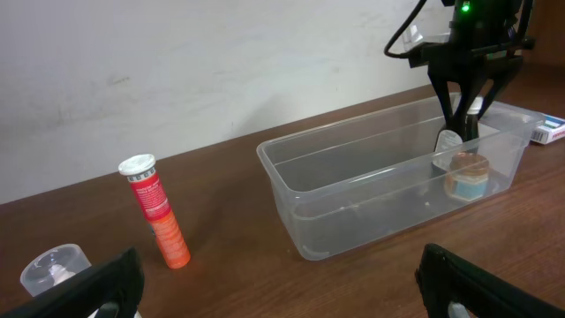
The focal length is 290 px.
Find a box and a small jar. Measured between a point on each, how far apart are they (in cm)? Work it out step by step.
Box: pixel (357, 182), depth: about 27.3 cm
Small jar: pixel (468, 176), depth: about 33.3 cm
Gap across the image: about 14.6 cm
Depth gap = 33.3 - 27.3 = 6.0 cm
Straight-line distance = sqrt(gap across the image^2 + depth gap^2) = sqrt(14.6^2 + 6.0^2) = 15.8 cm
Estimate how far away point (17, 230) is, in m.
0.456
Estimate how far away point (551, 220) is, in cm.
31.7
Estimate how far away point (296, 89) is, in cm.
67.4
